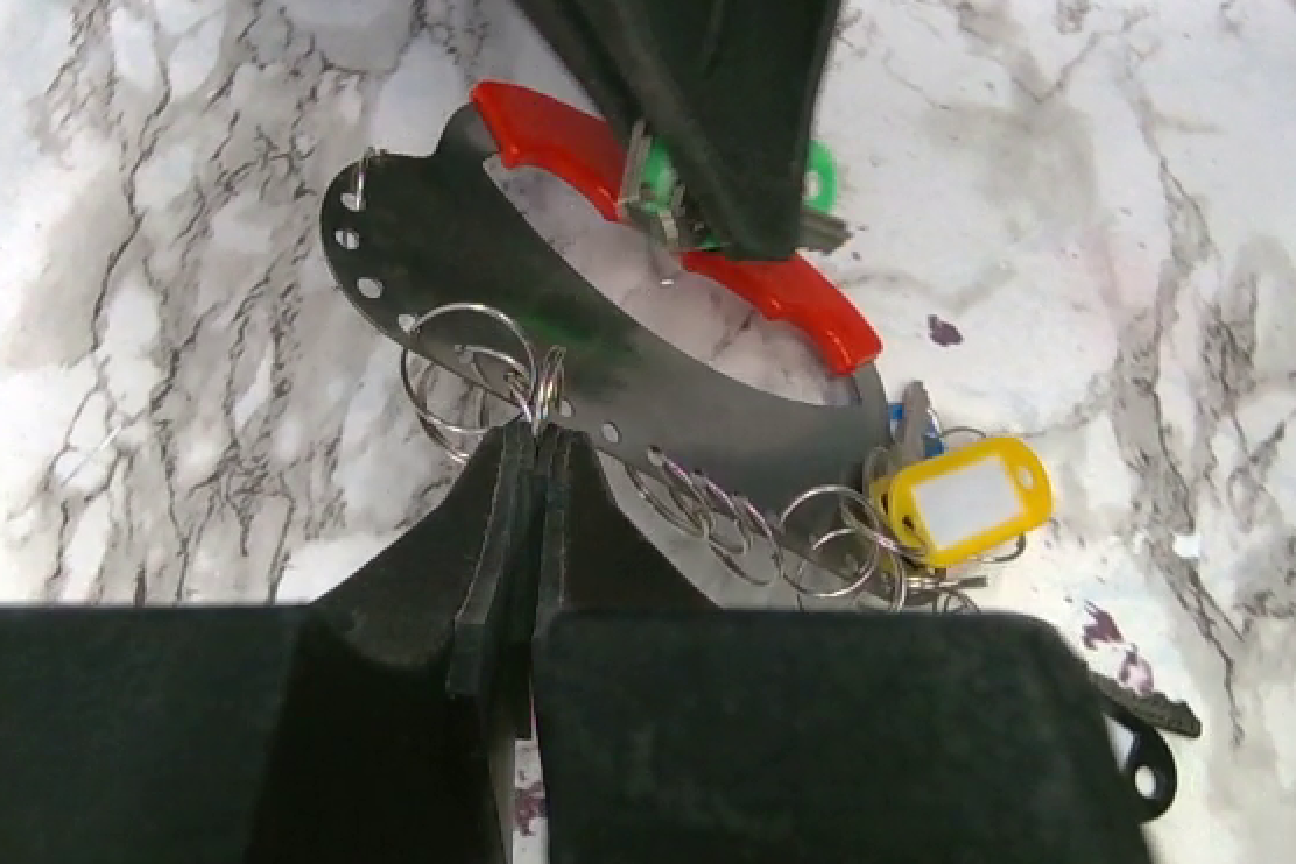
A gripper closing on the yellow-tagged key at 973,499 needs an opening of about 23 mm.
